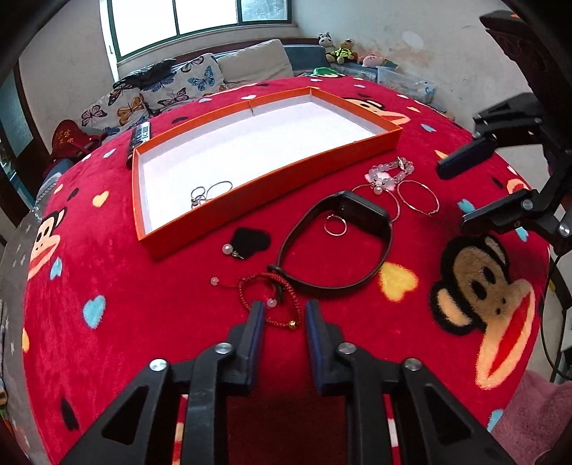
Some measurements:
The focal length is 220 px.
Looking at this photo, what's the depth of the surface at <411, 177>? around 206 mm
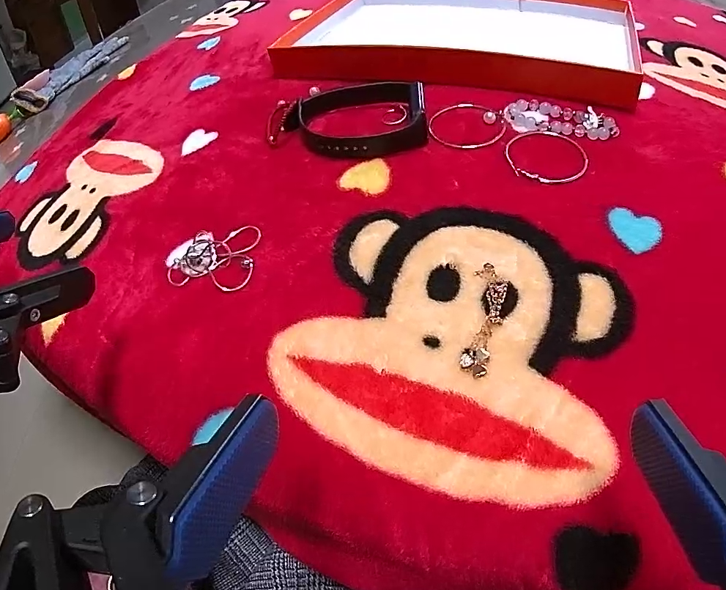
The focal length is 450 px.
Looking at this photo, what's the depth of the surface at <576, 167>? around 227 mm
